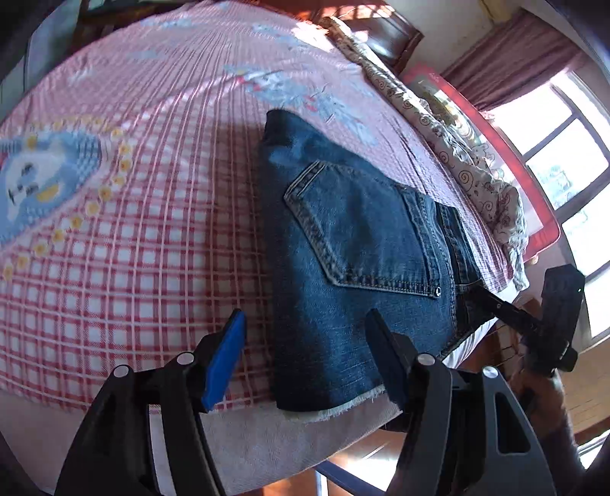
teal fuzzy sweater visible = no
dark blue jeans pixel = (354, 244)
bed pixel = (133, 236)
